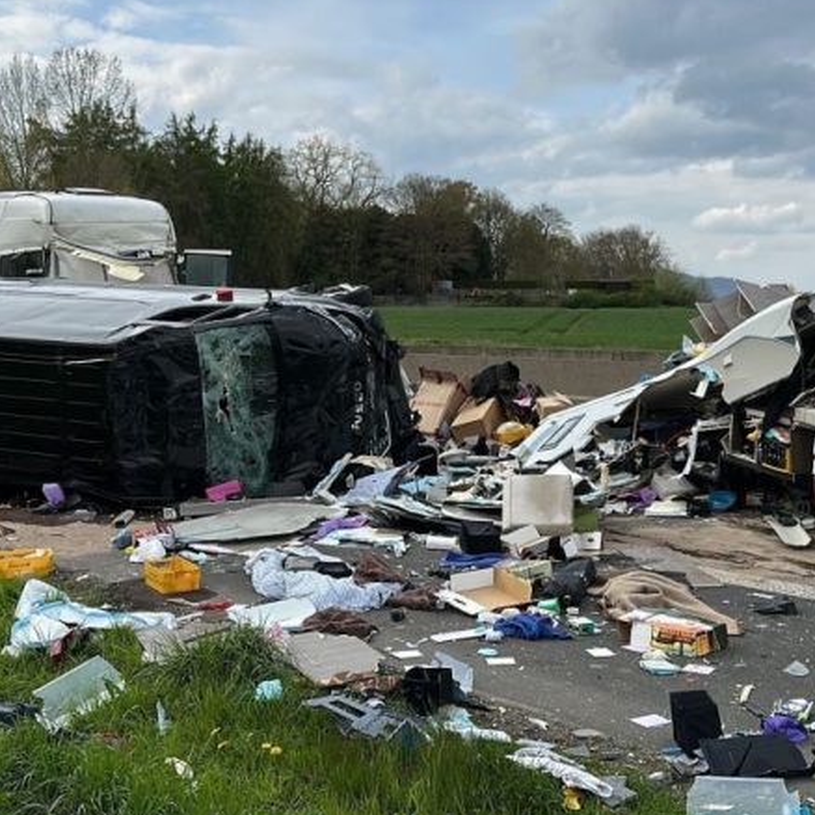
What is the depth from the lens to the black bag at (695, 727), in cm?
434.8
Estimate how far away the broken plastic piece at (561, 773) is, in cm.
399.5
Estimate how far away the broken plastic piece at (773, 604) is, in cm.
653.5
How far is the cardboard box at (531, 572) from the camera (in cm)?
687.5
